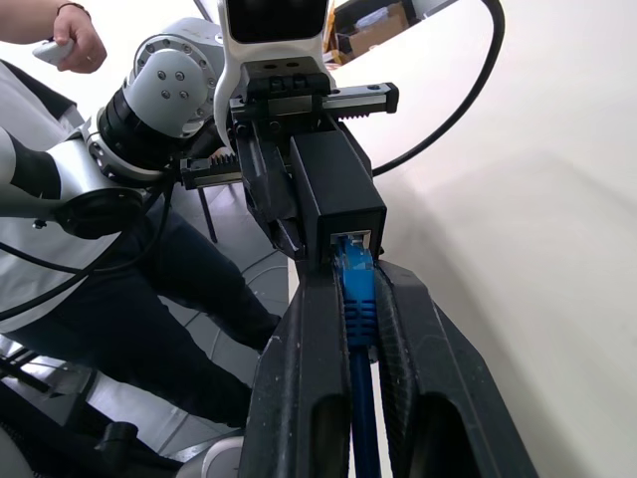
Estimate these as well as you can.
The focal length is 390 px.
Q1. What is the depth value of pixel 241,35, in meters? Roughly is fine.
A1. 0.16 m

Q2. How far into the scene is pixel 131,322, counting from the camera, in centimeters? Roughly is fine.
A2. 68 cm

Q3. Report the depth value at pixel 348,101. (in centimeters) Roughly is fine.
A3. 16 cm

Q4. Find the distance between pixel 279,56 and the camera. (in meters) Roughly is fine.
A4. 0.17 m

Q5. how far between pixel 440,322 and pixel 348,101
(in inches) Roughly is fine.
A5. 5 in

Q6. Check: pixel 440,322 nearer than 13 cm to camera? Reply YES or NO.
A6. YES

